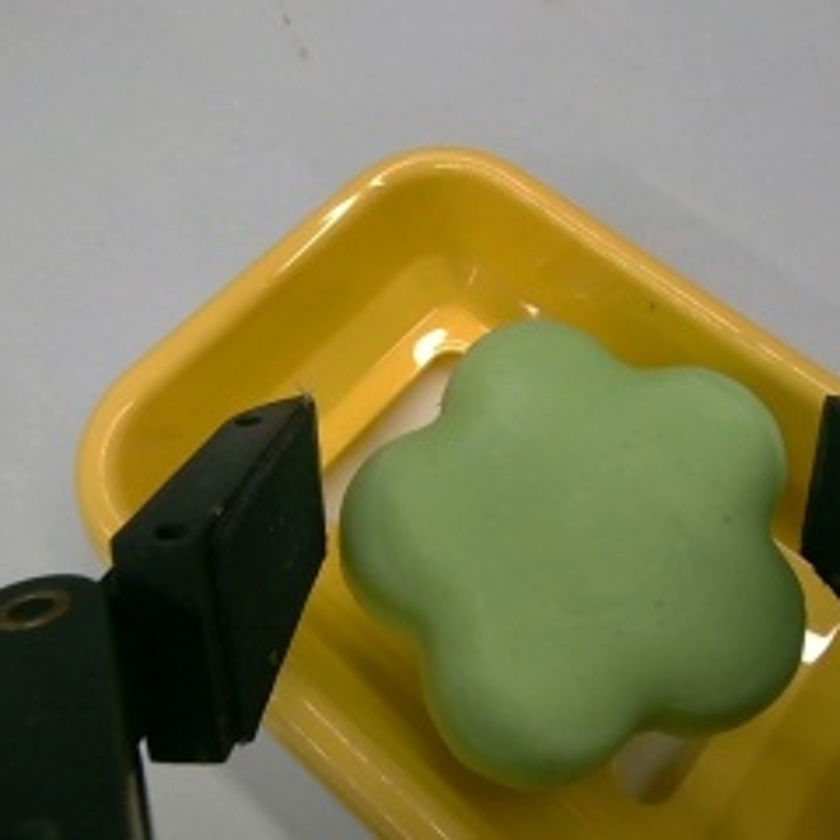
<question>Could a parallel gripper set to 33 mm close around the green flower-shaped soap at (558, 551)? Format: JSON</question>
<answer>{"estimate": false}</answer>
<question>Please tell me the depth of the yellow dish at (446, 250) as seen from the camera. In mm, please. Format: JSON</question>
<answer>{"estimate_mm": 148}</answer>
